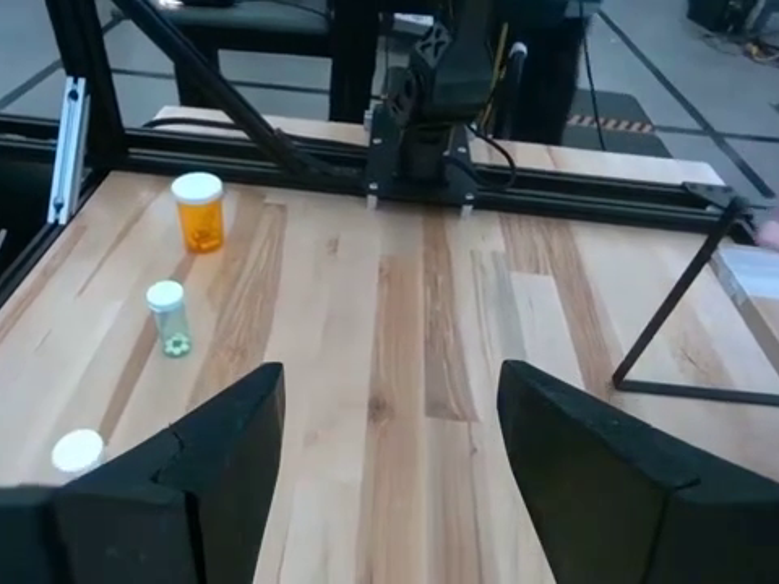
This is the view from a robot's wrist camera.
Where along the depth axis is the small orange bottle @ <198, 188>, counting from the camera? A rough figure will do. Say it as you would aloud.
Four hundred eighty-five millimetres
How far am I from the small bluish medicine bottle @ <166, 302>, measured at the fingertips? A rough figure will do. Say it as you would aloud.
Three hundred eight millimetres
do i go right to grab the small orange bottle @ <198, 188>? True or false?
False
